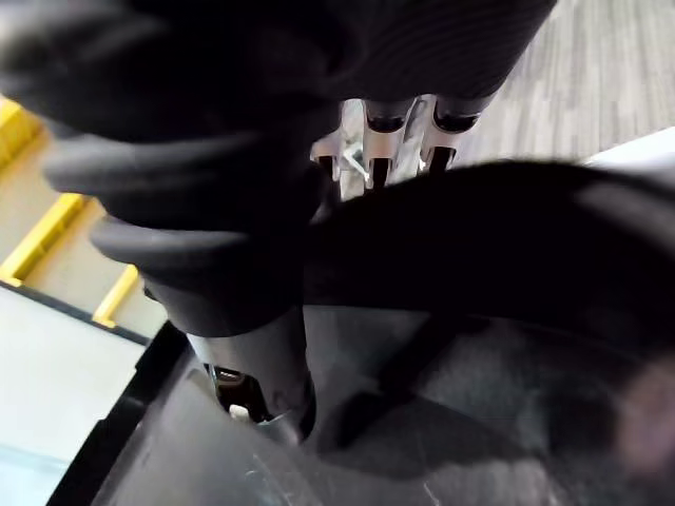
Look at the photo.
**Question:** quick q: the point at [324, 171] farther from cam than the point at [608, 368]? True or false?
**Answer:** False

**Question:** Can you estimate how far the point at [608, 368] is from the point at [384, 351]? [cm] Digits only.
**Answer:** 7

**Question:** From the camera, how far is the point at [499, 393]? [cm] Digits only.
**Answer:** 11

**Question:** How far is the point at [84, 55] from me, looking through this camera? [cm] Digits only.
**Answer:** 4

**Question:** From the camera, how far is the point at [40, 65]? [cm] Digits only.
**Answer:** 4

**Question:** Find the distance between the point at [427, 67] and the camera. [cm] Digits only.
**Answer:** 7

**Question:** distance camera the point at [384, 351]
[cm] Digits only.
**Answer:** 13

